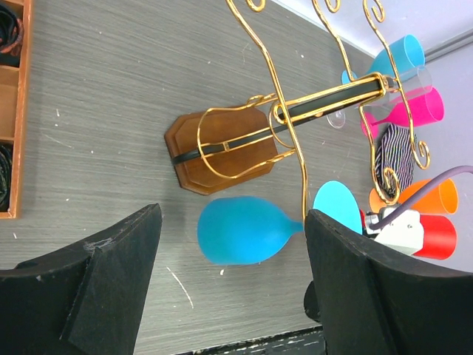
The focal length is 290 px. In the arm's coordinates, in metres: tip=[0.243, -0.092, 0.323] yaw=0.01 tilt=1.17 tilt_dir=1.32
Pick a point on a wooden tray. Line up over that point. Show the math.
Wooden tray: pixel (13, 78)
Going straight down, the gripper lands at: (119, 230)
Error right in the image ≈ -0.143 m
Error up in the image ≈ 0.174 m
Image right, in the arm's axes = (cos(yaw), sin(yaw)) = (cos(0.01), sin(0.01)) = (1.000, 0.010)
Image up, in the arm's axes = (-sin(yaw), cos(yaw)) = (-0.010, 1.000)
Move = error right × image right + error up × image up = -0.143 × (1.000, 0.010) + 0.174 × (-0.010, 1.000) = (-0.145, 0.173) m
Target = tip + move = (0.243, -0.092) + (-0.145, 0.173) = (0.098, 0.081) m
Distance to move = √((-0.145)² + 0.173²) = 0.226 m
Lined up to begin with (within 0.02 m)? 0.226 ≥ 0.02, so no
